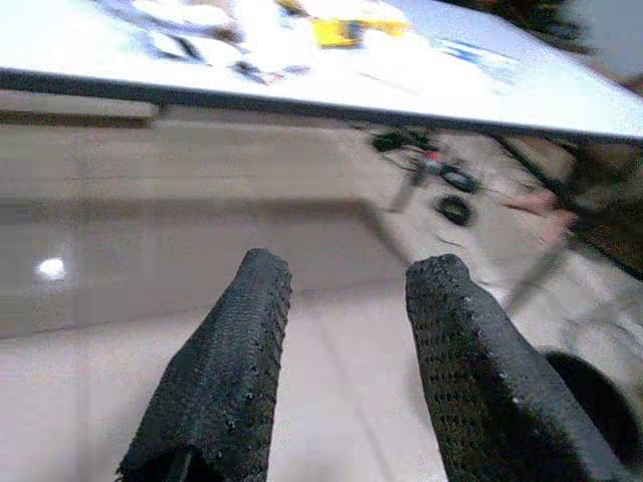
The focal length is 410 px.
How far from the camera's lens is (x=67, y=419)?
0.81 m

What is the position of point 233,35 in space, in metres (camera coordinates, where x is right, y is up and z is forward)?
(-0.094, 0.214, 0.436)

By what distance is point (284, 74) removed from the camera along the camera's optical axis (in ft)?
1.42

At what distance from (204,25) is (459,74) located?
0.40 m

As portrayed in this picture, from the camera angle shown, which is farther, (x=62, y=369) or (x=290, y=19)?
(x=62, y=369)

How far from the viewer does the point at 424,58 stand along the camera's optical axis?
619 mm

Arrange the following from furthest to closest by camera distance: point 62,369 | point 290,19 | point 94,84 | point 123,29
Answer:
1. point 62,369
2. point 290,19
3. point 123,29
4. point 94,84

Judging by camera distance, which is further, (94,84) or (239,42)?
(239,42)

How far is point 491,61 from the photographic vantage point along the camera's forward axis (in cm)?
75.8

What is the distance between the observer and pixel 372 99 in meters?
0.46

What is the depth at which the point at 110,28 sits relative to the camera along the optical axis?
405 mm

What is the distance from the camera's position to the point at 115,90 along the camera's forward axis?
13.57 inches

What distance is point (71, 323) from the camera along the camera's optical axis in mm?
945

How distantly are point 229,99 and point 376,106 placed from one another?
0.533 ft

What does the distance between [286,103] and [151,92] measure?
0.12 meters

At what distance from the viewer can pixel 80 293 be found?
100.4cm

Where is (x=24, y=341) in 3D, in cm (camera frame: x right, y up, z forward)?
(-64.8, -23.3, 89.2)

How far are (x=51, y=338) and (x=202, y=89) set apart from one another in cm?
81.9

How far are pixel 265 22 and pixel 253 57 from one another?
0.237ft

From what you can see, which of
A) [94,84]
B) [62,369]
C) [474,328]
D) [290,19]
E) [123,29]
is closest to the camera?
[474,328]

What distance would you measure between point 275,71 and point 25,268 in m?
0.95

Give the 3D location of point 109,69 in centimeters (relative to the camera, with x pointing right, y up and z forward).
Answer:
(-18.1, 14.2, 34.8)

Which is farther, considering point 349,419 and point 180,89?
point 349,419
